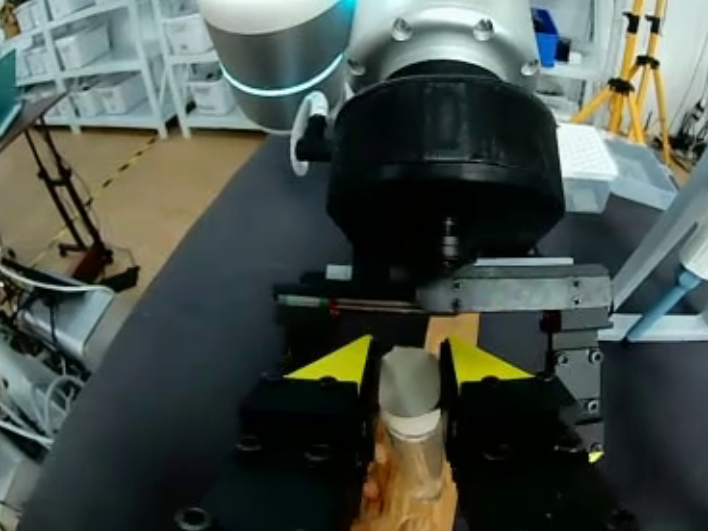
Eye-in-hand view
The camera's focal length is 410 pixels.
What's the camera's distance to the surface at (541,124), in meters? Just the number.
0.09
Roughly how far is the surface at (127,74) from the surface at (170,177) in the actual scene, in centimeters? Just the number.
123
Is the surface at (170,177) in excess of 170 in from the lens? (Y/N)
N
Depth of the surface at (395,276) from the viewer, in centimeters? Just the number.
16
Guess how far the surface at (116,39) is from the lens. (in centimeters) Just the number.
246
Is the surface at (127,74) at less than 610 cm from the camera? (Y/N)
Y
